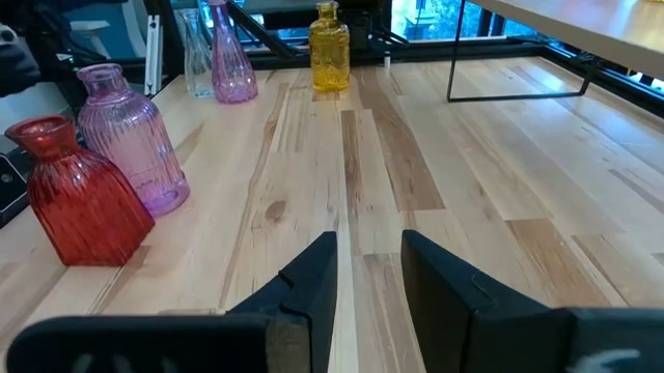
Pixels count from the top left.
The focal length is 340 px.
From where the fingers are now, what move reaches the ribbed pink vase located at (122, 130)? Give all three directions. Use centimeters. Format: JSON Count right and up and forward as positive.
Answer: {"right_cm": -18.3, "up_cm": 0.5, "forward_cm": 17.0}
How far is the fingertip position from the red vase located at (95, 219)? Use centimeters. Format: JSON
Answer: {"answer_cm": 23.2}
